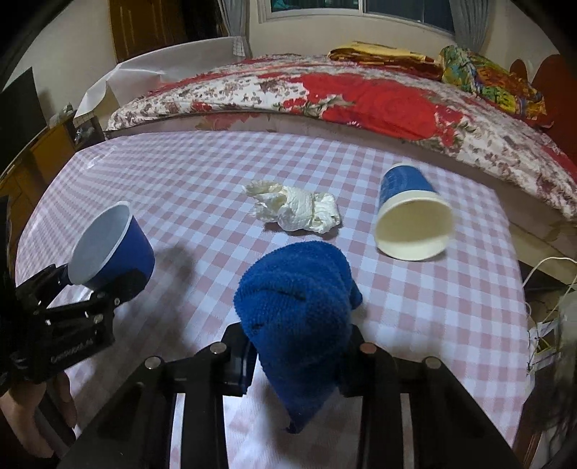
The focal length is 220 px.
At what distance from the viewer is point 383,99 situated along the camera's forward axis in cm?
29.5

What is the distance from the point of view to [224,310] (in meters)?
0.173

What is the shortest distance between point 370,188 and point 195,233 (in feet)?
0.693

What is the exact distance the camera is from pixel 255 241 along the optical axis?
21.5 centimetres

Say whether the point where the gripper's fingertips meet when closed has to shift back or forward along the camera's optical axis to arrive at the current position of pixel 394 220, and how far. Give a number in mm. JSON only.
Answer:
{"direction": "forward", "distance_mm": 34}

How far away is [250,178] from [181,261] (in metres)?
0.143

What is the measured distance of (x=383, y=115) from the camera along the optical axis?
0.963 ft

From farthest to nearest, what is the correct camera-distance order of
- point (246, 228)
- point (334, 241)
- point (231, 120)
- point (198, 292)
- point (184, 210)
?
1. point (231, 120)
2. point (184, 210)
3. point (246, 228)
4. point (334, 241)
5. point (198, 292)

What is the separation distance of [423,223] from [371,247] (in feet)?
0.183

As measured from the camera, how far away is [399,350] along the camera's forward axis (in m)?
0.139

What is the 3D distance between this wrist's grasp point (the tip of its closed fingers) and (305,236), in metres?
0.098

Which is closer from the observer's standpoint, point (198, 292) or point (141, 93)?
point (198, 292)

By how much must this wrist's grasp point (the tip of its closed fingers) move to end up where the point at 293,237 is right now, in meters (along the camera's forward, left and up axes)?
(0.084, -0.001, 0.047)

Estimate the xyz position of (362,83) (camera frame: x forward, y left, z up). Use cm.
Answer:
(32.5, -13.9, 32.1)

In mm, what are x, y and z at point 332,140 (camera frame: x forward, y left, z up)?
(338, -70, 184)

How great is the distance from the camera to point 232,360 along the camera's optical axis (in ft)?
0.243

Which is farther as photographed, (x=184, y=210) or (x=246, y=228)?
(x=184, y=210)

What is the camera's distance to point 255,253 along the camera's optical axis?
0.675 feet

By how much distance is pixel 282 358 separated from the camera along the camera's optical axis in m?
0.071

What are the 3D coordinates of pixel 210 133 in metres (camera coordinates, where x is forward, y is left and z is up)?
(0.397, 0.171, 0.243)

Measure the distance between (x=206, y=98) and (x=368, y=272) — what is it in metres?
0.487

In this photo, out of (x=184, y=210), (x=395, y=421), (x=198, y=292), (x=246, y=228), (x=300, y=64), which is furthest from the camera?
(x=300, y=64)

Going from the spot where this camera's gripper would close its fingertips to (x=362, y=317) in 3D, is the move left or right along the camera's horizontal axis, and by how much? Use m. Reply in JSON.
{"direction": "right", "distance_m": 0.054}

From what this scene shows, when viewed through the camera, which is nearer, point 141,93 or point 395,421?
point 395,421

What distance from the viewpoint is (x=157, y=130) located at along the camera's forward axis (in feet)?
1.586

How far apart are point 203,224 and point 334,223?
0.474 feet

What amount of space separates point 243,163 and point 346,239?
0.649ft
